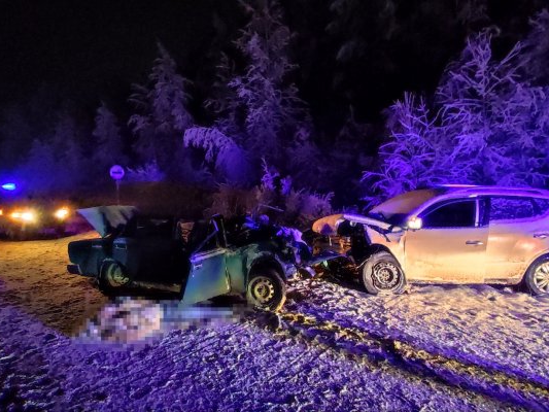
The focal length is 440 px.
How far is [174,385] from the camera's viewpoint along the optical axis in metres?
4.07

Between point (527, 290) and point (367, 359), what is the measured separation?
3.66 m

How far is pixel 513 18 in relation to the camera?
15.9 metres

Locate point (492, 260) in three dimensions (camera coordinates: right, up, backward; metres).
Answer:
(3.23, -0.80, -6.52)

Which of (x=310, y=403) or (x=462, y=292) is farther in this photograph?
(x=462, y=292)

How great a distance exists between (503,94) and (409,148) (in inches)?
109

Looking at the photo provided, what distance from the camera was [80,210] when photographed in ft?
21.9

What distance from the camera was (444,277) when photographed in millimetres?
6599

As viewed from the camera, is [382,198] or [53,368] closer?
[53,368]

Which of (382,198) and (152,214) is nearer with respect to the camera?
(152,214)

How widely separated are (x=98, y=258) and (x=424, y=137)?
31.6ft

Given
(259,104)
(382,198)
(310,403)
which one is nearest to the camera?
(310,403)

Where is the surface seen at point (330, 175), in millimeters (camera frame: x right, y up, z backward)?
(2308, 1267, -18166)

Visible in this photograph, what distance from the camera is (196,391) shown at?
13.0ft

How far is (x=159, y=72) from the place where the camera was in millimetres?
26812

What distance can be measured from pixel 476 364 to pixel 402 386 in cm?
99

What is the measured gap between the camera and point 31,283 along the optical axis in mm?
7751

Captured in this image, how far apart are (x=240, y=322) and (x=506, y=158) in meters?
9.40

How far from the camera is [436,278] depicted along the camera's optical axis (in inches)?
261

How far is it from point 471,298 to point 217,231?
393 centimetres

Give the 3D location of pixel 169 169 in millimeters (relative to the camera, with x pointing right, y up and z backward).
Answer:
(-6712, 2340, -27667)

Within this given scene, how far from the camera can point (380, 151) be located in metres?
14.3

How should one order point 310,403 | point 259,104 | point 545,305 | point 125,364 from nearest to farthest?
point 310,403
point 125,364
point 545,305
point 259,104
